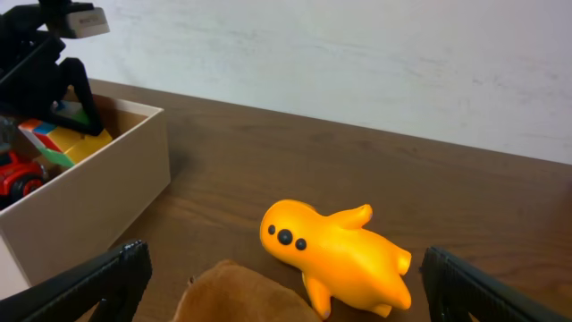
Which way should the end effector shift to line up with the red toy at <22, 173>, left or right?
left

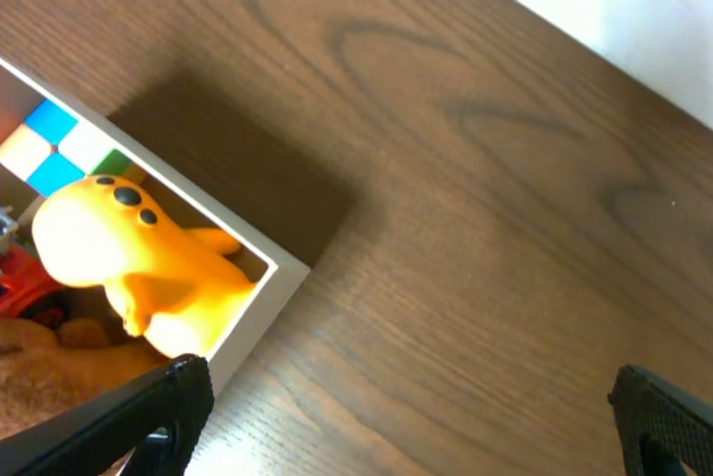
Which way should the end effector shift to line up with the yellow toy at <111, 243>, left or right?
left

